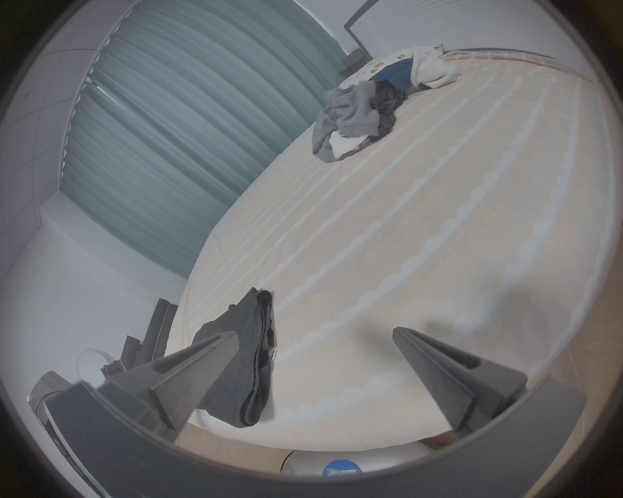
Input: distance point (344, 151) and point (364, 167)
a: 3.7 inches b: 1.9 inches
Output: a
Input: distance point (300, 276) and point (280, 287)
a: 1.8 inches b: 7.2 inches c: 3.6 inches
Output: a
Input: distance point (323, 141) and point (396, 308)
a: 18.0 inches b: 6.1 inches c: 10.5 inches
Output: a
